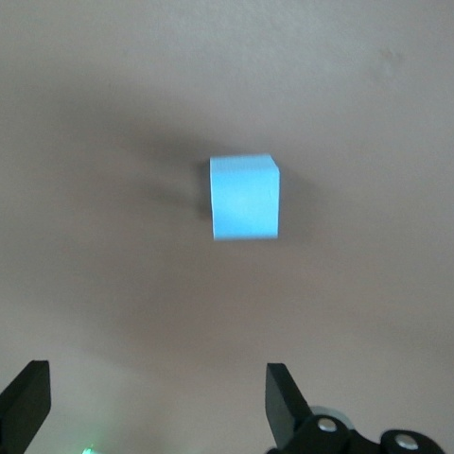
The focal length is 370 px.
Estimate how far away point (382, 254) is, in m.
0.40
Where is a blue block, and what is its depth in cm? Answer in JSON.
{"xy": [245, 197], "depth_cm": 31.7}
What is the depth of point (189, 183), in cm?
37.7
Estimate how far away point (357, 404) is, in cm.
49.4
